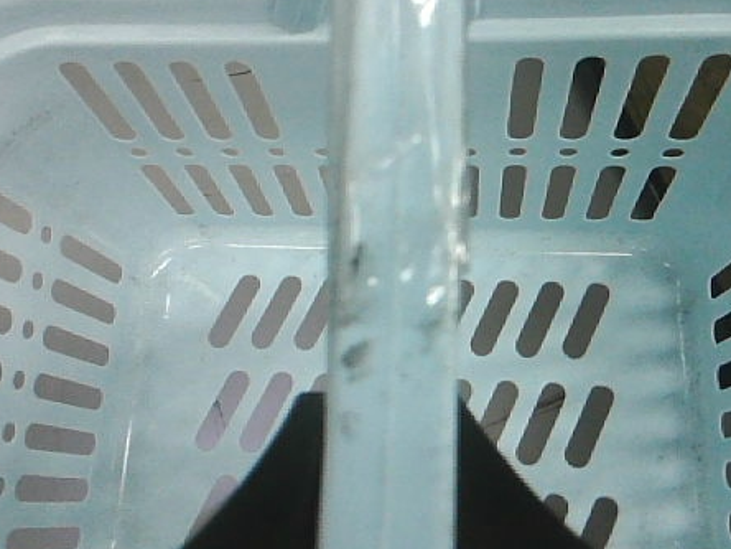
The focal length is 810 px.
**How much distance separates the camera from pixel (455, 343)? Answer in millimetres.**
86 millimetres.

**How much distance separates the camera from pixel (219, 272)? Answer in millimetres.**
346 millimetres.

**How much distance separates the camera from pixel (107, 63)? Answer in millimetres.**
240 millimetres.

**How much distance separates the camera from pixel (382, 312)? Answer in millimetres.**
86 millimetres.

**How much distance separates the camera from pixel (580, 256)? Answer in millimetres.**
331 millimetres.

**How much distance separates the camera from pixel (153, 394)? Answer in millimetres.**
335 millimetres.

